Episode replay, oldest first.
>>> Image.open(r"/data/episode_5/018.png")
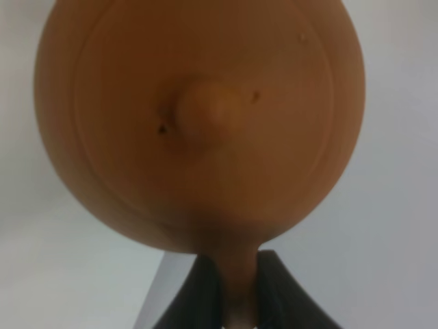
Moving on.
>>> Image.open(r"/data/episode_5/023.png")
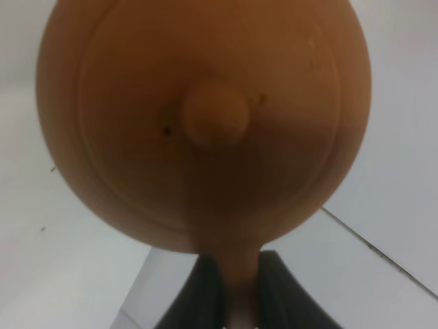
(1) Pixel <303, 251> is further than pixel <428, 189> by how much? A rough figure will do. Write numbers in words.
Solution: Nine centimetres
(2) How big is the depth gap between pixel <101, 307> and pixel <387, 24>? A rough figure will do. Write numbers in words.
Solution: Ten centimetres
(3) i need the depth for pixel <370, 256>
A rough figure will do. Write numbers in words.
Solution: Forty-eight centimetres
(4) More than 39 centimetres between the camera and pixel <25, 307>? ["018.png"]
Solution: Nope
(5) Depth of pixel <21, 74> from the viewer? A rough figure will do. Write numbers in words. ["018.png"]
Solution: Fifteen centimetres
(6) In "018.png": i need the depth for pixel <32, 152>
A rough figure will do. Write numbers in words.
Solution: Seventeen centimetres
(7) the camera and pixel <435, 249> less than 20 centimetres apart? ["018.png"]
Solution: Nope
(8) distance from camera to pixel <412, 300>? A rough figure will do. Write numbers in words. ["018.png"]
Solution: Thirty-four centimetres
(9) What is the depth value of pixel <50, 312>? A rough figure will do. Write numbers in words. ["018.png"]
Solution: Twenty-three centimetres
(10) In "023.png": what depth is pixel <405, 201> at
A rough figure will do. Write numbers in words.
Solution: Forty-four centimetres
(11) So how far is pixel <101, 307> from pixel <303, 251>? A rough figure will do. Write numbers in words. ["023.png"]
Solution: Twenty-five centimetres
